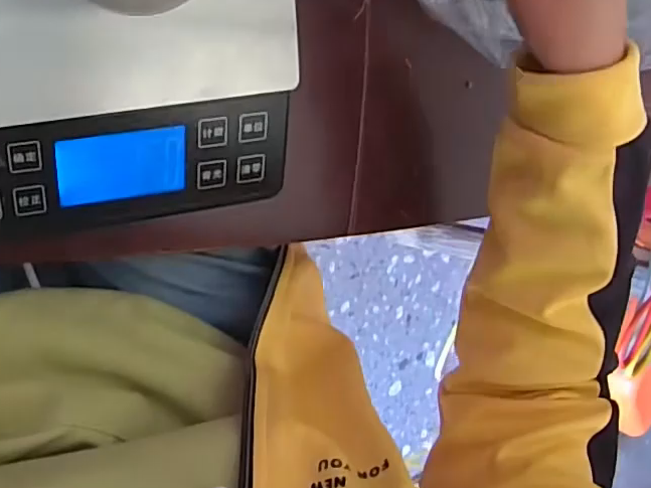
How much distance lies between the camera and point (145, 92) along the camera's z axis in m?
0.244

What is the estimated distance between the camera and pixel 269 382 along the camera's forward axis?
0.980ft

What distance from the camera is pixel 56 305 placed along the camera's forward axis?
0.290 metres

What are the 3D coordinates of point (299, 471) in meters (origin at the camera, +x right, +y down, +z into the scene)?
(-0.005, 0.097, 0.255)

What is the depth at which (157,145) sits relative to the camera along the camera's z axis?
26.7cm

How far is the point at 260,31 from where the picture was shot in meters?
0.256

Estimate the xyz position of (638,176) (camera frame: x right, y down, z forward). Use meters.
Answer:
(0.153, -0.022, 0.269)

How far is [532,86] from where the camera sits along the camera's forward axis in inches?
10.38

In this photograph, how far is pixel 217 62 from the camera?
25.3 centimetres

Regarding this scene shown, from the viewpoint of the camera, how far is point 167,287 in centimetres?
35.6

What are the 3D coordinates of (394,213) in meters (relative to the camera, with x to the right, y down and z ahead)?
(0.042, -0.017, 0.381)

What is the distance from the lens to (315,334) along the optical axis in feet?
1.220
